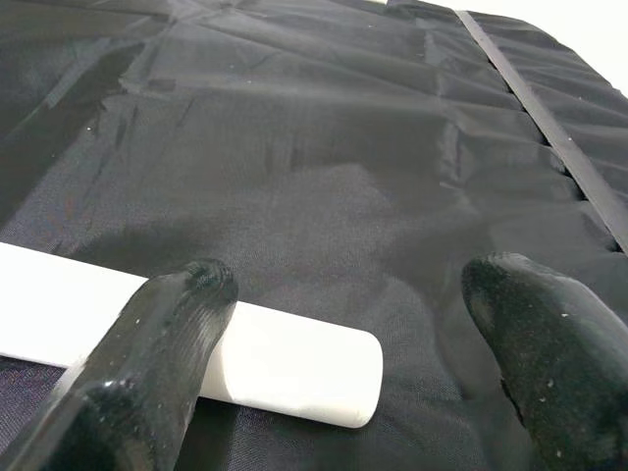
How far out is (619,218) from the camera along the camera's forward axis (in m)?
0.213

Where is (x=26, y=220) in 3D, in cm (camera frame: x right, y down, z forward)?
(-10.6, -0.4, 14.6)

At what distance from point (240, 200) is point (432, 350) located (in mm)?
99

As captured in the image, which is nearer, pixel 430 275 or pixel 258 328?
pixel 258 328

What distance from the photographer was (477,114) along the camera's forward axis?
270 mm

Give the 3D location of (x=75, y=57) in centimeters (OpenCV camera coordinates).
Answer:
(-13.9, -10.2, 23.1)

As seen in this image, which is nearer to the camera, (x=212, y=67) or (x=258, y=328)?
(x=258, y=328)

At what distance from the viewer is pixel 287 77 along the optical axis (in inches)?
10.39

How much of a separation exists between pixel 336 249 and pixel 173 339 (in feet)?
0.341

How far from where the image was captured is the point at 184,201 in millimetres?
169

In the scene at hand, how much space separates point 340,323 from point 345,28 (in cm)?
29.8

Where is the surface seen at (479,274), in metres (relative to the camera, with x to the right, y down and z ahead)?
(0.039, 0.010, 0.092)

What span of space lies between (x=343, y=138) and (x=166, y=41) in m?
0.146

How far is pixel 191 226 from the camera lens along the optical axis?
0.525 feet

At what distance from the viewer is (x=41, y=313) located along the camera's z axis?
0.100 metres

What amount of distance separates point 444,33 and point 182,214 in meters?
0.354

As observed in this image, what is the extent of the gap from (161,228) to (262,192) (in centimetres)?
4.7

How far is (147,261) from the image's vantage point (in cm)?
14.8

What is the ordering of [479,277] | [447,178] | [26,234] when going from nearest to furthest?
[479,277] → [26,234] → [447,178]

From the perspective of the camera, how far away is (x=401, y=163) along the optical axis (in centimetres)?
21.8

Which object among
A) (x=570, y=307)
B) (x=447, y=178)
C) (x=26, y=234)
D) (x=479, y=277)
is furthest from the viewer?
(x=447, y=178)

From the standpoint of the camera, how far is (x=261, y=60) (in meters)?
0.274

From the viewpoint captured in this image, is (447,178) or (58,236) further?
(447,178)
